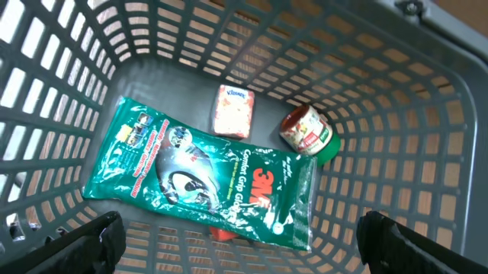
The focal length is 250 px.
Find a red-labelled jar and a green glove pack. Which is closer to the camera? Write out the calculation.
Red-labelled jar: pixel (306, 133), depth ≈ 36.8 cm
Green glove pack: pixel (206, 179), depth ≈ 33.5 cm
Comparison: 33.5 < 36.8
Answer: green glove pack
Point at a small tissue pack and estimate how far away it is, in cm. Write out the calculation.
Pixel: (232, 110)
Opposite edges: (228, 136), (236, 88)
Apparent size = √((236 − 228)² + (136 − 88)²) = 49 px
True size ≈ 7.5 cm
Depth = focal length × true size ÷ apparent size = 250 × 7.5 ÷ 49 = 38.3 cm
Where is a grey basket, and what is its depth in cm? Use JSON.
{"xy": [396, 90], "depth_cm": 30.2}
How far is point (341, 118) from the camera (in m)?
0.400
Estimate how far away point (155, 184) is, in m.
0.317
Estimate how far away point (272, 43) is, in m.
0.271
